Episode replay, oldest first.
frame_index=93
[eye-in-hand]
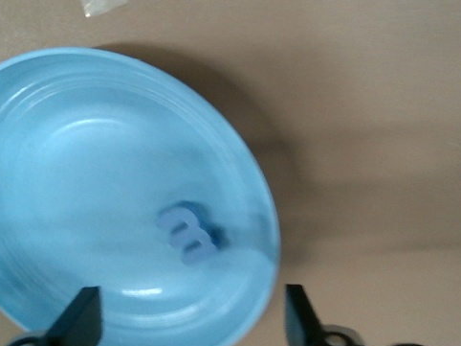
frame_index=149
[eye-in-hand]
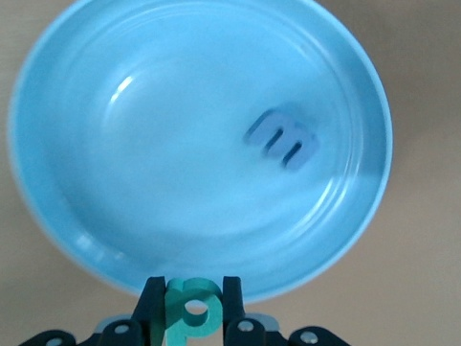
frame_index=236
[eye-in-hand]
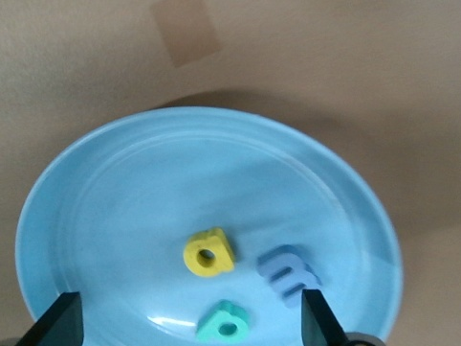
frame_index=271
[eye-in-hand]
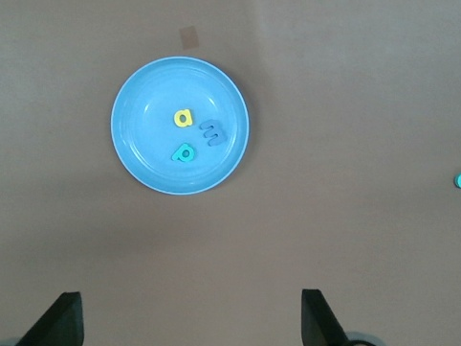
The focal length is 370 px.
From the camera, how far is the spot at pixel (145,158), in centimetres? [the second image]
I'd say 21.4 cm.
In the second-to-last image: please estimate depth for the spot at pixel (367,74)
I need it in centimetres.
16.9 cm from the camera.
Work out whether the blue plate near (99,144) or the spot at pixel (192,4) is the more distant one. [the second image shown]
The blue plate near (99,144) is the more distant one.
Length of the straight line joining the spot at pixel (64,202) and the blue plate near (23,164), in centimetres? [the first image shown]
3.3 cm or so.
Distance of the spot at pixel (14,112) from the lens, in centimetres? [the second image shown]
The camera is 17.5 cm from the spot at pixel (14,112).
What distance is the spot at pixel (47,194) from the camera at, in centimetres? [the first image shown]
Roughly 22.3 cm from the viewpoint.
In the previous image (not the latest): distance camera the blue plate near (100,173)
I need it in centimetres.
Around 18.6 cm.
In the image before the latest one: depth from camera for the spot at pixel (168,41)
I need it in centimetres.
It's 16.6 cm away.
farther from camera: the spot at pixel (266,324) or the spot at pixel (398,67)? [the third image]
It would be the spot at pixel (266,324).
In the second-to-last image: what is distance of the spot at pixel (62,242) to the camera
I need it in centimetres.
Maybe 20.2 cm.
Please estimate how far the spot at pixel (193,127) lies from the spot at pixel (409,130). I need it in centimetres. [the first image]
Looks like 10.5 cm.
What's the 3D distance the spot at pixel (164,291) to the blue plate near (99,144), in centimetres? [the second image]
Around 9.7 cm, point to point.
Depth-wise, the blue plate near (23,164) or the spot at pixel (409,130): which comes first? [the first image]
The spot at pixel (409,130) is the nearer one.
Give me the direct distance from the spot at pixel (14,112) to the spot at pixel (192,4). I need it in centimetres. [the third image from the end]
I'd say 10.1 cm.
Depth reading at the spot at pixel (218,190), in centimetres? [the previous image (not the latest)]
I'd say 19.3 cm.
